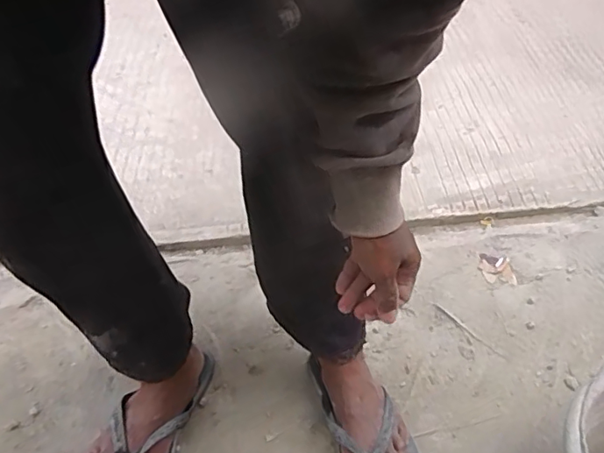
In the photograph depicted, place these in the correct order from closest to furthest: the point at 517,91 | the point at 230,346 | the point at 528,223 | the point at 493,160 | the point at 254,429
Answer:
the point at 254,429 → the point at 230,346 → the point at 528,223 → the point at 493,160 → the point at 517,91

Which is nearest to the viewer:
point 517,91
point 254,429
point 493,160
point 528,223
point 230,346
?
point 254,429

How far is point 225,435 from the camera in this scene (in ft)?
2.40

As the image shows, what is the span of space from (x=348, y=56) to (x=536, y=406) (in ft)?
1.98

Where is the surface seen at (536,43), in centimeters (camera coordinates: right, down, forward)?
(67.5, -52.5, 148.9)

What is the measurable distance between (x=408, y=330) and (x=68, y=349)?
51.8 centimetres

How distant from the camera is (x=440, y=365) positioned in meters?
0.79

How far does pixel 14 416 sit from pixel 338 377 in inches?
17.56

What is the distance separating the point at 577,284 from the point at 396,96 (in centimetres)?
68.2

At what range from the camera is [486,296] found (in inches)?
34.69

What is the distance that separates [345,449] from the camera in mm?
669

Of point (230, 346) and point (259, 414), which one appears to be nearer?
point (259, 414)

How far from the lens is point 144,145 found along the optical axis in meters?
1.20

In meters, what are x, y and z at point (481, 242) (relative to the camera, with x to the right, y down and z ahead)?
(0.343, 0.030, 0.975)

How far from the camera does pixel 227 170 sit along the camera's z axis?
114.0 centimetres

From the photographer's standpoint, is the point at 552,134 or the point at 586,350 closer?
the point at 586,350

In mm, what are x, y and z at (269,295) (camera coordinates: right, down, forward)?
(-41, 94, 719)

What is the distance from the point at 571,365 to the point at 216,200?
0.71m

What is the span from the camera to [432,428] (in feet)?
2.33

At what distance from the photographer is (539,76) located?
135.5cm

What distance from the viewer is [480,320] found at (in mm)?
843

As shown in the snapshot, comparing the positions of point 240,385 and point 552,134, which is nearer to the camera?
point 240,385

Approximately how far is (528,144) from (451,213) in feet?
0.97
